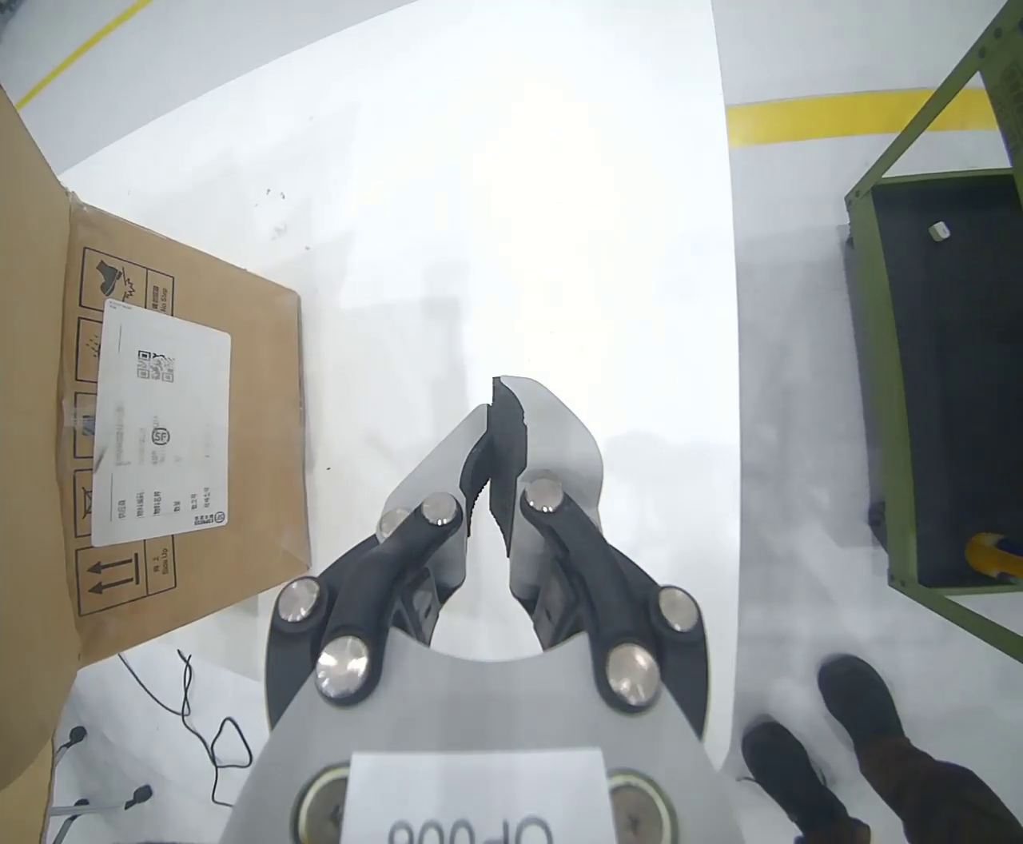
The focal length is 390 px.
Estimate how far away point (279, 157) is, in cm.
34.2
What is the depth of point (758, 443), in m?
0.73
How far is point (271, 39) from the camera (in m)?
1.22
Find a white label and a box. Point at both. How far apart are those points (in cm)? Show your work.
White label: at (165, 370), depth ≈ 22.2 cm
Box: at (76, 602), depth ≈ 16.9 cm
Gap in the image plane ≈ 11.6 cm
Depth gap = 22.2 - 16.9 = 5.3 cm
Distance = sqrt(gap in the image plane^2 + depth gap^2) = sqrt(11.6^2 + 5.3^2) = 12.8 cm
